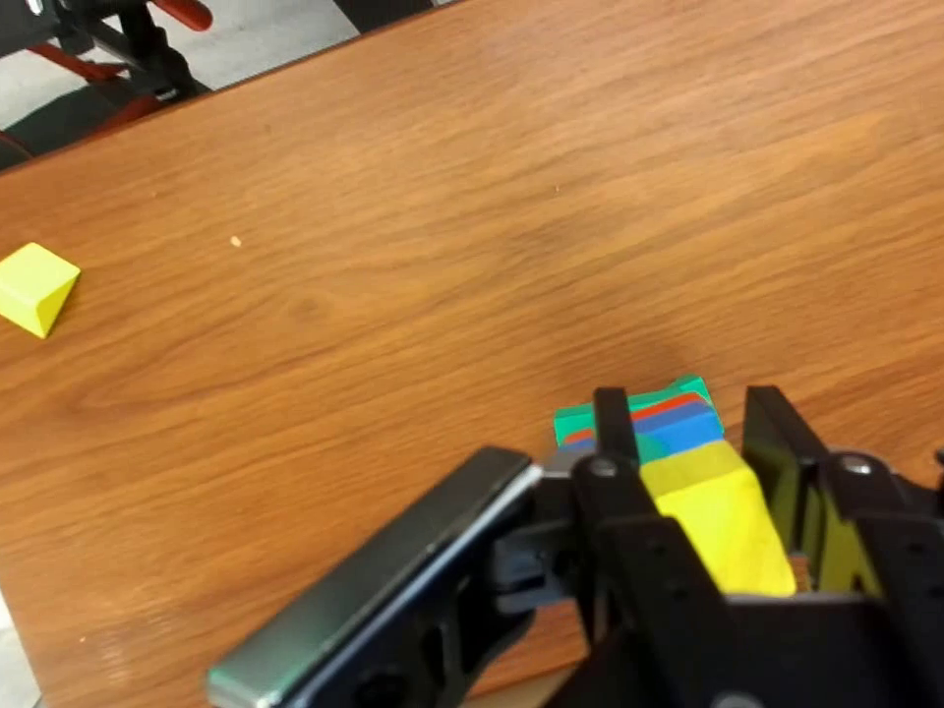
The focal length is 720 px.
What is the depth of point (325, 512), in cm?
37.7
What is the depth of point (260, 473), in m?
0.376
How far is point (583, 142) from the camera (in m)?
0.362
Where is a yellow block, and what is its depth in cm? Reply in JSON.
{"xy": [30, 278], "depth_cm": 35.9}
